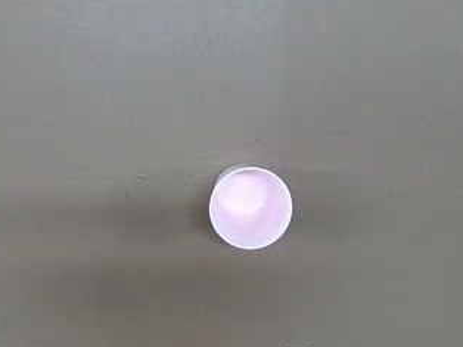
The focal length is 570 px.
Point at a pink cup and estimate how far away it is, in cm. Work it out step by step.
Location: (252, 204)
Edges: (210, 207), (291, 207)
Span in pixels = 291 - 210 = 81 px
Actual span ≈ 8.1 cm
Distance from the camera = focal length × actual span / span in pixels = 570 × 8.1 / 81 = 57.0 cm
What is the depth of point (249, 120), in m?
0.59
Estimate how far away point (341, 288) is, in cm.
61.5
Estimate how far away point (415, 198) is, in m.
0.60
